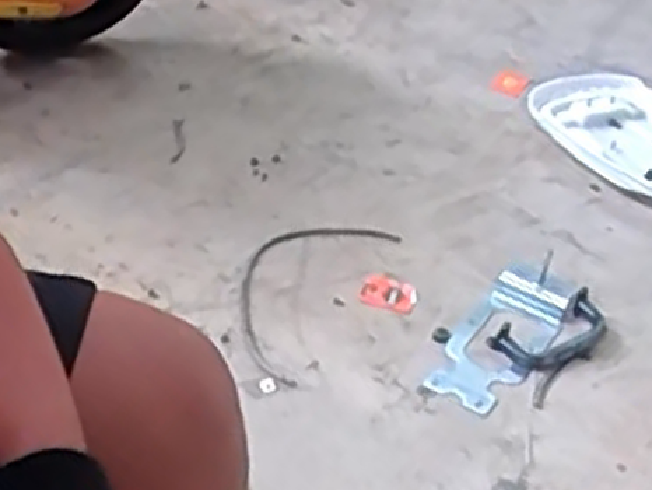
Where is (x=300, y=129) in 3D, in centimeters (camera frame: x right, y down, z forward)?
(-4.0, -17.6, 153.0)

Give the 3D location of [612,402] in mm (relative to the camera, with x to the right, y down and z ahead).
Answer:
(334, 184, 1178)

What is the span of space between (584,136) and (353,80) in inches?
15.17

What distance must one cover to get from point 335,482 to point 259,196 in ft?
1.675

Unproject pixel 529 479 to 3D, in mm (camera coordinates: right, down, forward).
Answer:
(215, 248, 1063)

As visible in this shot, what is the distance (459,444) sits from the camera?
109.6 cm

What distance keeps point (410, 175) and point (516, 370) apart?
0.427 metres

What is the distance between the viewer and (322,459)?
1.061 metres

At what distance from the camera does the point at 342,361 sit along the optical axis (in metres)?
1.184

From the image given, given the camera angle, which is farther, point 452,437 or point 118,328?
point 452,437

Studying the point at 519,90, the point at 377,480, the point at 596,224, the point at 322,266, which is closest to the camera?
the point at 377,480

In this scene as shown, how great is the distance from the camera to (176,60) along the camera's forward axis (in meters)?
1.679

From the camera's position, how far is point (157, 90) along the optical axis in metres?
1.615

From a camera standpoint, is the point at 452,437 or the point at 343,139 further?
the point at 343,139

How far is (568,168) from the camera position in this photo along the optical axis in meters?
1.565

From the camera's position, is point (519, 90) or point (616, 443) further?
point (519, 90)

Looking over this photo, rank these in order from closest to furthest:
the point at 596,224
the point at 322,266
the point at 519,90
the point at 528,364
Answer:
the point at 528,364 → the point at 322,266 → the point at 596,224 → the point at 519,90

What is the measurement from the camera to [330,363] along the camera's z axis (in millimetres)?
1181

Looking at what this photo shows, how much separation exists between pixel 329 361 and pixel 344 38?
763 mm

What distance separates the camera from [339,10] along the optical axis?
6.164 ft

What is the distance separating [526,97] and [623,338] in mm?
543

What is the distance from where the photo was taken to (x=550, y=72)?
5.941ft

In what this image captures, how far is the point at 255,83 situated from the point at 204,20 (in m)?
0.264
